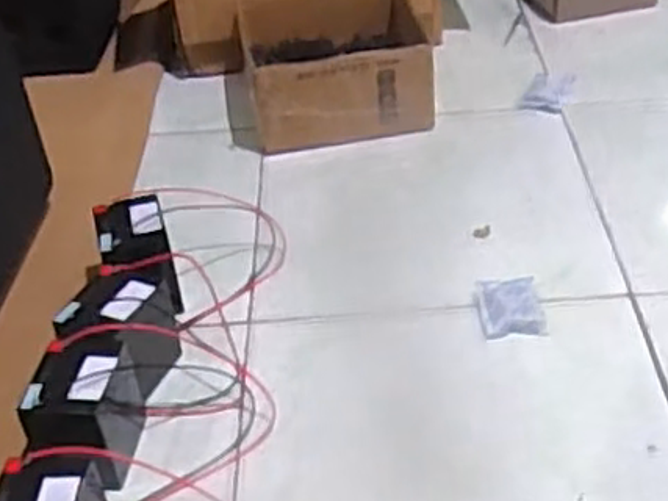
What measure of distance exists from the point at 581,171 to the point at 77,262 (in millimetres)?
597

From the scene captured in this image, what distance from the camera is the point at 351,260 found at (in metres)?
1.107

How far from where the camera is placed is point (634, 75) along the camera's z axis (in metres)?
1.355

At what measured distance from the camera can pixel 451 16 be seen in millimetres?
1544

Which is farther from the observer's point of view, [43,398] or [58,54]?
[58,54]

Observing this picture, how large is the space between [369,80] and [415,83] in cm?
5.8

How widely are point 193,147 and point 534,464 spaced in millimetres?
671

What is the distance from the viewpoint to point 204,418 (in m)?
0.921

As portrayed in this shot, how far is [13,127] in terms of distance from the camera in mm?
1074

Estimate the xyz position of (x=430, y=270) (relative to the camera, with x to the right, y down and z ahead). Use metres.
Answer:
(0.106, 0.021, 1.077)

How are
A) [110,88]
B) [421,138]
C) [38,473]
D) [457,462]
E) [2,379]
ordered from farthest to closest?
[110,88] > [421,138] > [2,379] > [457,462] > [38,473]

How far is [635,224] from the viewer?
110.7cm

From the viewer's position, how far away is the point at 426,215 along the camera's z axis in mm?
1150

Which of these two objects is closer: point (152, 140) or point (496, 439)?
point (496, 439)

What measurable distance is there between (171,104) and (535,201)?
544 millimetres

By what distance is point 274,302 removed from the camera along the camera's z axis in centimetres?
105.6

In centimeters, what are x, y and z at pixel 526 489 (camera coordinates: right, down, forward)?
(16.2, 20.1, 82.4)

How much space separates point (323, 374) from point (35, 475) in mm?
297

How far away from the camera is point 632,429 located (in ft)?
2.850

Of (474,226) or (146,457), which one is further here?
(474,226)

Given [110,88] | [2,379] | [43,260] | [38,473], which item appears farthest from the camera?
[110,88]

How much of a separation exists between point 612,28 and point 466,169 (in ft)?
1.407

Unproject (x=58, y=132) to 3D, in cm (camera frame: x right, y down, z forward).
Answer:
(-36.9, -15.8, 135.3)
